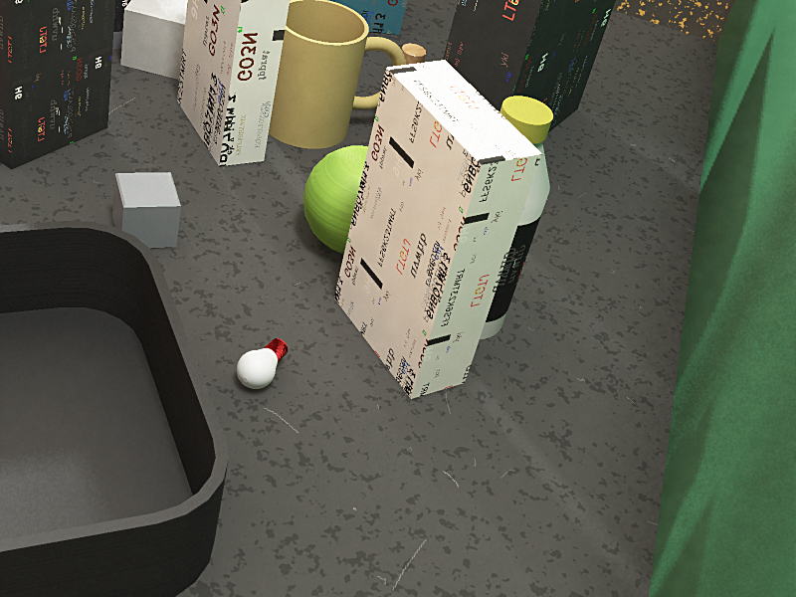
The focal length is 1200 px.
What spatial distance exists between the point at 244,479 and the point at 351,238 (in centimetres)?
17.0

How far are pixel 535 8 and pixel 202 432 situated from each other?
1.291 feet

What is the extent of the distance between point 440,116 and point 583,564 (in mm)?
251

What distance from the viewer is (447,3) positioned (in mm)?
1126

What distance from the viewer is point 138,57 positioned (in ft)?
3.018

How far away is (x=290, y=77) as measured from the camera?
85.8 centimetres

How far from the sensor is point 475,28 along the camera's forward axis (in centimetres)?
84.6

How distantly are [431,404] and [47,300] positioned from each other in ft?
0.764

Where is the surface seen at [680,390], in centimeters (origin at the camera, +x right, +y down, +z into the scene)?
(17.6, 5.7, 74.9)

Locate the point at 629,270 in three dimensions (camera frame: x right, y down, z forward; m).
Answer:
(0.166, -0.020, 0.859)

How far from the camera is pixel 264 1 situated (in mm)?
777

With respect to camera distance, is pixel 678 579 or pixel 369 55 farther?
pixel 369 55

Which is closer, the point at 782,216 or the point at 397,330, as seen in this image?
the point at 782,216

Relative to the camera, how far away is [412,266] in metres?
0.680

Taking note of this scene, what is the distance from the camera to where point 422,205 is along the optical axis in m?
0.658

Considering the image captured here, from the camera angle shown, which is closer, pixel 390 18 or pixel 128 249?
pixel 128 249

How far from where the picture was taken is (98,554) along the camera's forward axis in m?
0.528
